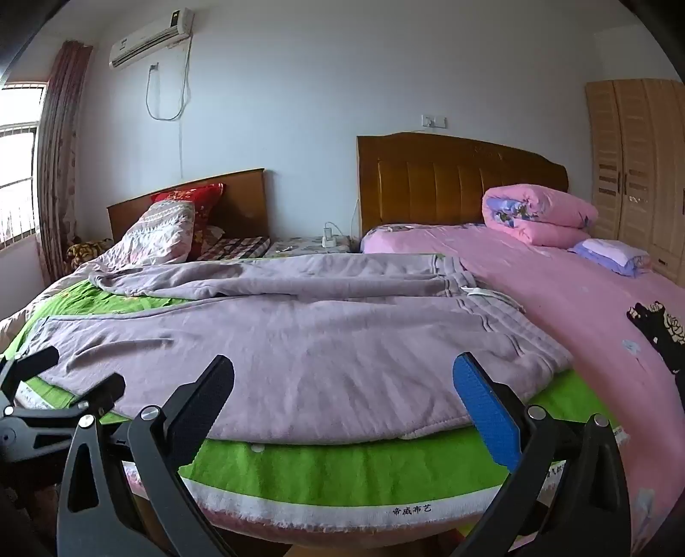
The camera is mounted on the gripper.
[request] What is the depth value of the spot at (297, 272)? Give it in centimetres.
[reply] 51.8 centimetres
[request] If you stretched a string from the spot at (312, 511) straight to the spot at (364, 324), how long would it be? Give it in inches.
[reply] 9.0 inches
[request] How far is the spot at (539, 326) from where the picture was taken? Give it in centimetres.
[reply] 45.0 centimetres
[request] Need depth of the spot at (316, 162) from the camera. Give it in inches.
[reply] 62.4 inches
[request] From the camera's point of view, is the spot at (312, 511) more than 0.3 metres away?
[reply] no
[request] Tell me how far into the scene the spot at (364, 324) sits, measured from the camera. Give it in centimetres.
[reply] 32.7 centimetres
